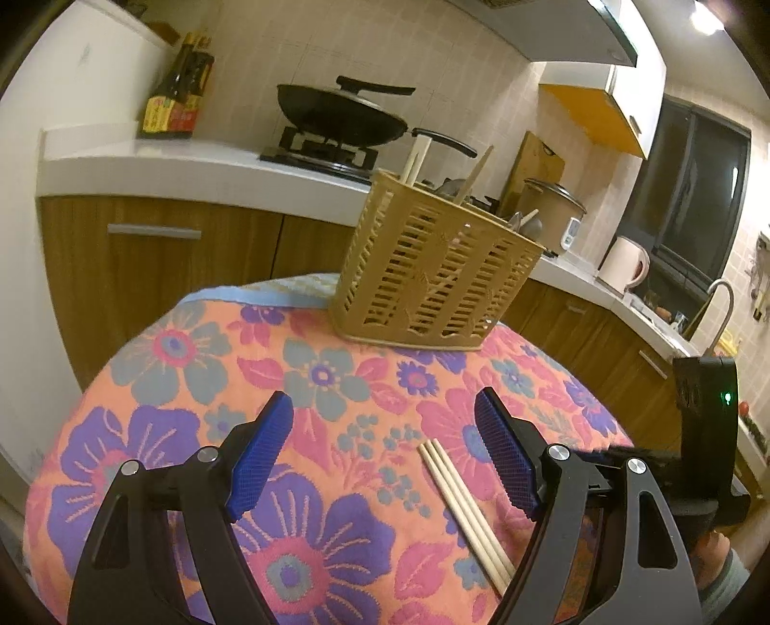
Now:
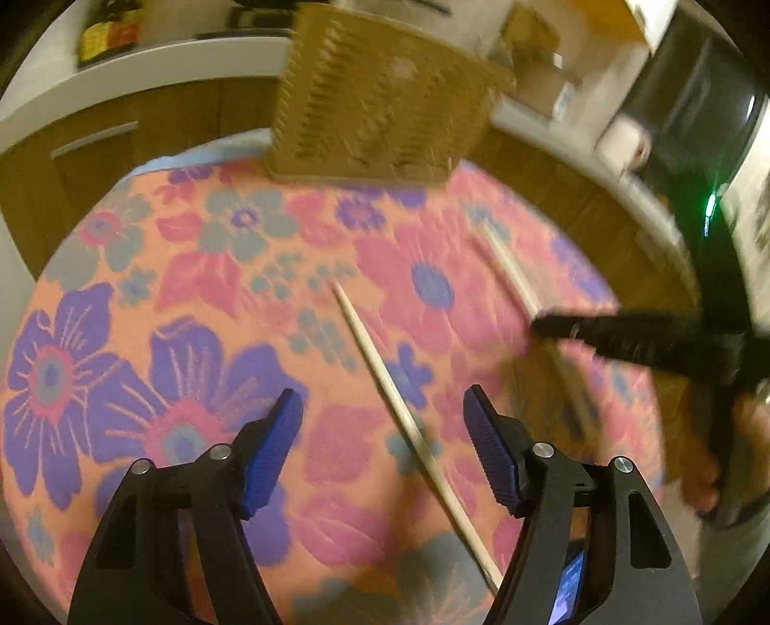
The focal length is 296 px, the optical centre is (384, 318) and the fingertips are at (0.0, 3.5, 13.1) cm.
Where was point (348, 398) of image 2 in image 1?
[426, 537]
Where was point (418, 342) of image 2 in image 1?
[471, 490]
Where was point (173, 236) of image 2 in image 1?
[258, 381]
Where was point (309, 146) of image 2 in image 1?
[377, 314]
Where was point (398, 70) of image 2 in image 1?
[459, 251]
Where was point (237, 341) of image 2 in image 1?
[333, 492]
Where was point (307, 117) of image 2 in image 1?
[379, 288]
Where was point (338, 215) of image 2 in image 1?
[401, 381]
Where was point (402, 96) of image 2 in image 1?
[458, 274]
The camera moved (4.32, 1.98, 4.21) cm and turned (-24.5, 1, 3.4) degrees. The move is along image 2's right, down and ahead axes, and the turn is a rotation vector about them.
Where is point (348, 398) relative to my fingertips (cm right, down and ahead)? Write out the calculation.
Match in image 1: (426, 537)
Lens distortion: too large to triangulate
Depth ≈ 13.4 cm
Right of the camera = (x - centre x) * depth / focal length = (348 - 384) * 13.4 / 296 = -1.6 cm
Down from the camera = (y - centre y) * depth / focal length = (398 - 318) * 13.4 / 296 = 3.6 cm
From the fingertips = (right, down, depth) - fingertips = (-1.6, 3.6, 13.4) - (0.0, 3.5, 13.1) = (-1.6, 0.1, 0.3) cm
Is that point where the fingertips would close? yes
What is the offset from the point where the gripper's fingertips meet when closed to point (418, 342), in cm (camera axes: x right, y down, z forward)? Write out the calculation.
Match in image 1: (471, 490)
Lens distortion: too large to triangulate
Depth ≈ 16.6 cm
Right of the camera = (x - centre x) * depth / focal length = (418 - 384) * 16.6 / 296 = 1.9 cm
Down from the camera = (y - centre y) * depth / focal length = (342 - 318) * 16.6 / 296 = 1.3 cm
From the fingertips = (right, down, depth) - fingertips = (1.9, 1.3, 16.6) - (0.0, 3.5, 13.1) = (1.9, -2.2, 3.5) cm
Is that point where the fingertips would close? no
